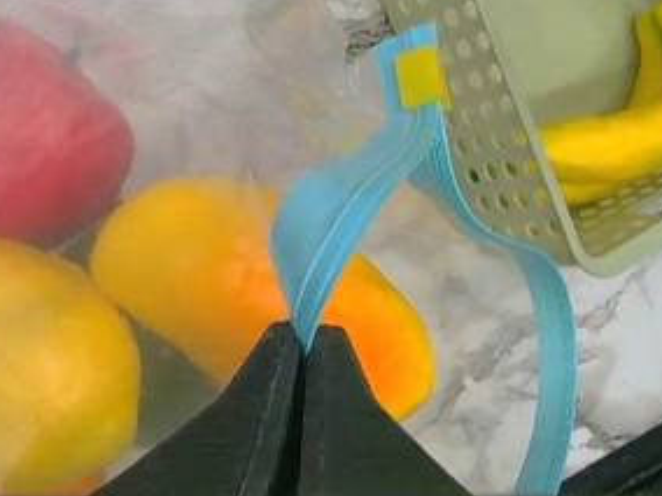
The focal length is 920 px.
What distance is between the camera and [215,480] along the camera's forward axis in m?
0.08

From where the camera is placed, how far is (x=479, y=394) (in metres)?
0.47

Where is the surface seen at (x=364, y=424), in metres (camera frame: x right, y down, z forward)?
(0.004, 0.019, 0.099)

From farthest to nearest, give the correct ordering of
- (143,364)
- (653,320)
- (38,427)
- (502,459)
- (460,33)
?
(653,320)
(502,459)
(460,33)
(143,364)
(38,427)

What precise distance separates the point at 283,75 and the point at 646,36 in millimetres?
223

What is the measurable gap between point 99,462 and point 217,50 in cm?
22.0

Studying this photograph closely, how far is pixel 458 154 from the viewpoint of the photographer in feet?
1.47

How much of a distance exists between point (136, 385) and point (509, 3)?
322mm

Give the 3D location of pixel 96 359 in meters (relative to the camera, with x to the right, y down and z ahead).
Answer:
(-0.062, 0.030, 0.246)

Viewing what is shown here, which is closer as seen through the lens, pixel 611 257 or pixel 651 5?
pixel 611 257

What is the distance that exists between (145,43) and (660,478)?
1.234 ft

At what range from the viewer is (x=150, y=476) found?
85 mm

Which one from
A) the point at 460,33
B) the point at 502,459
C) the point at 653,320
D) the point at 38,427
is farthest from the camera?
the point at 653,320

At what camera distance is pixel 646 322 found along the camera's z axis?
0.53m

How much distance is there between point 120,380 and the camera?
0.824 feet

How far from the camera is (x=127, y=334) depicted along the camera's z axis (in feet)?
0.84

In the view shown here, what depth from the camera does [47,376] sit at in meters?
0.24

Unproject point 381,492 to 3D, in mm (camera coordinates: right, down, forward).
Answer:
(4, 21, 80)

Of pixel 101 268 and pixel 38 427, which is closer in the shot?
pixel 38 427

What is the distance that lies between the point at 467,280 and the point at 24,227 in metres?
0.25

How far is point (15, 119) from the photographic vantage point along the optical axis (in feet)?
0.94

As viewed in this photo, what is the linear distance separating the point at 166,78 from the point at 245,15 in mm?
50

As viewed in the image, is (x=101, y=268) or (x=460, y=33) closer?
(x=101, y=268)
